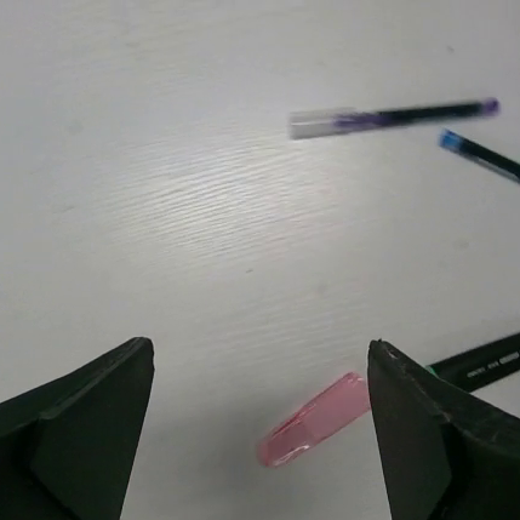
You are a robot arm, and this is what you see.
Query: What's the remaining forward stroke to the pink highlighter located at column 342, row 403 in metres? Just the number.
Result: 0.061
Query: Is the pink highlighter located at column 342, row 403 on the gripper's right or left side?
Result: right
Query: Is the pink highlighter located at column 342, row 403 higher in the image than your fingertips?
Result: no
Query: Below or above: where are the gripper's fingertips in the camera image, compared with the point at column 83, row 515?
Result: above
